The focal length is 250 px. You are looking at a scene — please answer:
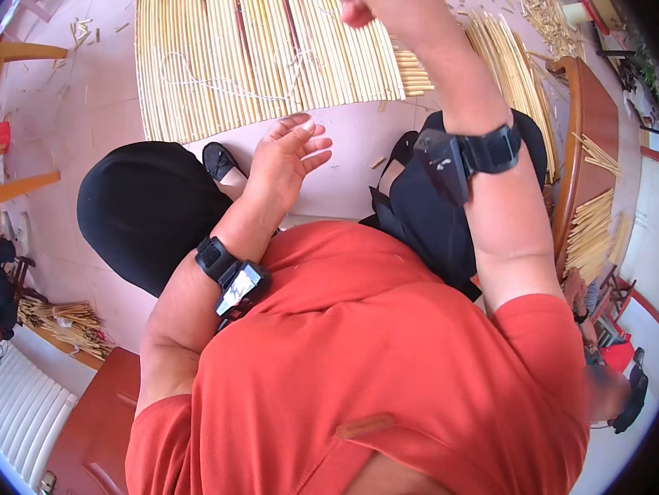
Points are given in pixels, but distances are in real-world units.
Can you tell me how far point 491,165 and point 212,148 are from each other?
0.59 metres

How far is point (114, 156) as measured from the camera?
194mm

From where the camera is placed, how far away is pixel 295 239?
0.32 metres

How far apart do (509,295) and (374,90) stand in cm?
29.1

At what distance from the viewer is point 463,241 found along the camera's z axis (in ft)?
0.98

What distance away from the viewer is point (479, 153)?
0.570ft

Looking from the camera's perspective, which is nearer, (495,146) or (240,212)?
(495,146)

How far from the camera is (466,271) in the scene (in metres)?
0.30

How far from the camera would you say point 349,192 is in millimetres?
662

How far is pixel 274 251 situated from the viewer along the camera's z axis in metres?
0.31

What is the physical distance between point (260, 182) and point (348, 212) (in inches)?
17.01

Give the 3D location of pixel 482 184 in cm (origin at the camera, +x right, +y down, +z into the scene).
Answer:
(13.9, -5.5, 19.4)

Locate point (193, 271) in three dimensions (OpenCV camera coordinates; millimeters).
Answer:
(-150, 28, 251)

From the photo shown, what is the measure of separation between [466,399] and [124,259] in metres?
0.37

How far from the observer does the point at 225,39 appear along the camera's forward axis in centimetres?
24.0

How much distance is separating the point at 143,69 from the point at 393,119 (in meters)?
0.56

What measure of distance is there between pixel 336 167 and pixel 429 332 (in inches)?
20.84

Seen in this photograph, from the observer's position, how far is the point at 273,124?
0.30 meters

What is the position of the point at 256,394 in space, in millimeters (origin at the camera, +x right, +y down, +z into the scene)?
(-49, 104, 151)
